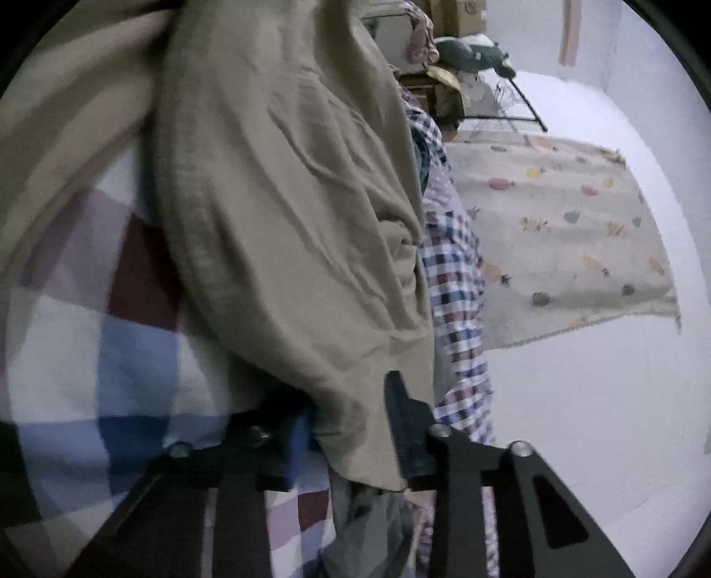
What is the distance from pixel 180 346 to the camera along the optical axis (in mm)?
68

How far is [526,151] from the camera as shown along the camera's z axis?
3.679ft

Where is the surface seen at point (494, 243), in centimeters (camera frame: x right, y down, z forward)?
(62.1, -28.4, 105.0)

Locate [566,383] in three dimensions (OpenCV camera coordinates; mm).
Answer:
(912, 314, 865)

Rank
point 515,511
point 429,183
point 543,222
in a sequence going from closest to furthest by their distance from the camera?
point 515,511 → point 429,183 → point 543,222

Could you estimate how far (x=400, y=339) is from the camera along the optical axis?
19.7cm

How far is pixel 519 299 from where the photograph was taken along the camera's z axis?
0.991 metres

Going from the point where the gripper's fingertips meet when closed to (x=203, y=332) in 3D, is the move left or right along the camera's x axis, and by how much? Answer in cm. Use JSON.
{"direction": "left", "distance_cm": 4.7}

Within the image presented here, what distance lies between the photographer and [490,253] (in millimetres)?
1047

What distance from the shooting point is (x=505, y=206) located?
1067 millimetres

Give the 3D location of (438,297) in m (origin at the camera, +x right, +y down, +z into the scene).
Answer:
(0.199, -0.027, 0.605)

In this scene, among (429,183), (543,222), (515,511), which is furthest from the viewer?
(543,222)

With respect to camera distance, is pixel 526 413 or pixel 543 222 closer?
pixel 526 413

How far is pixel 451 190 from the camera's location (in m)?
0.663

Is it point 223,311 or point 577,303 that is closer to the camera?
point 223,311

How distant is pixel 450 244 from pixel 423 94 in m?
1.030

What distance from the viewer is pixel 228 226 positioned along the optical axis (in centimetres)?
6.7

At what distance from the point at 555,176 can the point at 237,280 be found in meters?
1.639

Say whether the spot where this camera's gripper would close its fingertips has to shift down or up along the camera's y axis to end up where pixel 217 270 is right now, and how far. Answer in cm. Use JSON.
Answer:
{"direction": "up", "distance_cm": 4.7}

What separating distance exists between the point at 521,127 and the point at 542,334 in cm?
119.1

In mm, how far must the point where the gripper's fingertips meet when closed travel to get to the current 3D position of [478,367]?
571

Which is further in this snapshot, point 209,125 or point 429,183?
point 429,183

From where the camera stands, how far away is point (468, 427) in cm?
54.1

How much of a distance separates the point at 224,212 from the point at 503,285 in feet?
3.818

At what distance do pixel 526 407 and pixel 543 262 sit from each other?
0.628 meters

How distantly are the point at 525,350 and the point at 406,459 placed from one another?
112.4 centimetres

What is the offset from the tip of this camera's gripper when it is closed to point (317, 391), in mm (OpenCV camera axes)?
(-13, -7, -36)
